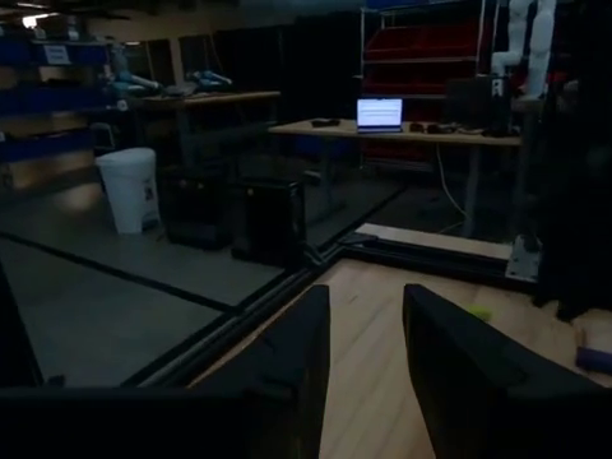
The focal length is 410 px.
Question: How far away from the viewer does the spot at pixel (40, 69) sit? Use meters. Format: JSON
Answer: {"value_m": 4.67}

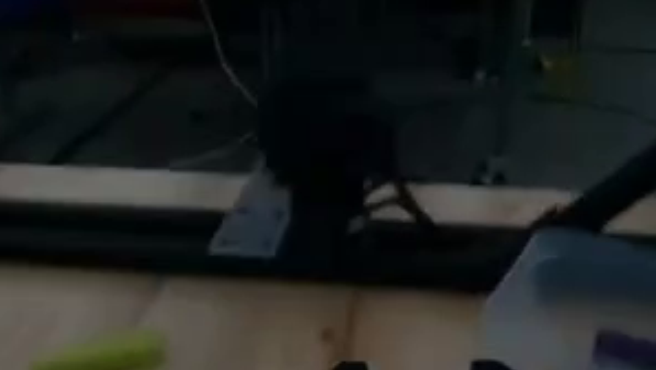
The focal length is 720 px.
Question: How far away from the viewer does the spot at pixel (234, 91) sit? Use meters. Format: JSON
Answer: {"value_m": 3.48}

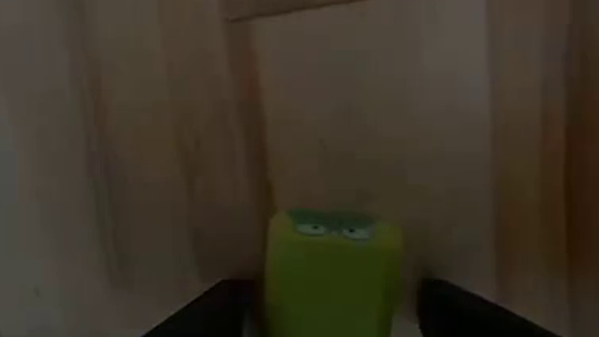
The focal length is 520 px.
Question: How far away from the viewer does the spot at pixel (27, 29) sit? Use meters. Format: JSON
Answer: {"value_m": 0.09}

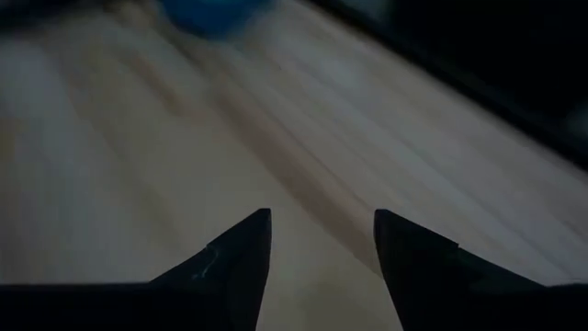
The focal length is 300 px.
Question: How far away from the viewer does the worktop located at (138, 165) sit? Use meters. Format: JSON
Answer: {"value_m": 0.33}

